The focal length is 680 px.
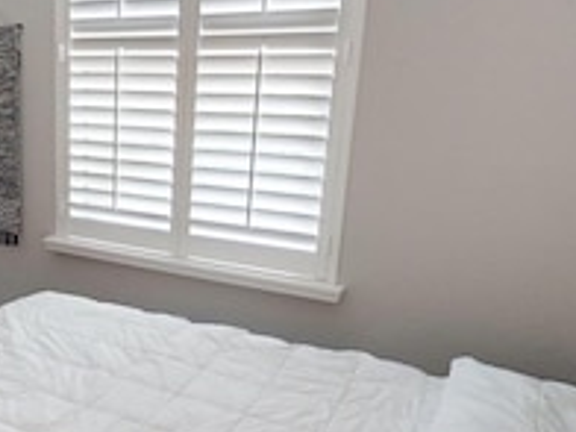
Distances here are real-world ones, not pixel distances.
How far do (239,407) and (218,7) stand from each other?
1588 mm

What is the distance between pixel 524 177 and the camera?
2.60m

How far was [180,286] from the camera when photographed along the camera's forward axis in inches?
118

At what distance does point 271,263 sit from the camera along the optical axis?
287cm

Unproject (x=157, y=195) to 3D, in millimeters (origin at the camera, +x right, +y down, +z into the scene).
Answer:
(-597, -92, 2950)

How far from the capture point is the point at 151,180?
295cm

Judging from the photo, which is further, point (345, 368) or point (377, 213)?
point (377, 213)

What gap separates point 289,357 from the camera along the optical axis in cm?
222

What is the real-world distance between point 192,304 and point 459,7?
150cm

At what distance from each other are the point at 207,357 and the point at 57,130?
1461 millimetres

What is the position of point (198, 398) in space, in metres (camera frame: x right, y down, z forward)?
(-0.27, 0.51, 1.89)

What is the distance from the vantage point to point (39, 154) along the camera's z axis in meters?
3.09

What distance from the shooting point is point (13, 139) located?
3.09 m

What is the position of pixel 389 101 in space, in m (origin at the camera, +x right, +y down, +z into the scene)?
(0.30, -0.40, 2.65)

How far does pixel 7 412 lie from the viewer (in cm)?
166

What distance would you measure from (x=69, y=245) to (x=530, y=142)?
6.17ft

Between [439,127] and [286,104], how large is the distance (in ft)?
1.74

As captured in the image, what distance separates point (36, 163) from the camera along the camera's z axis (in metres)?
3.10

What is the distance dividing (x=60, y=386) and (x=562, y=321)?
1714 mm
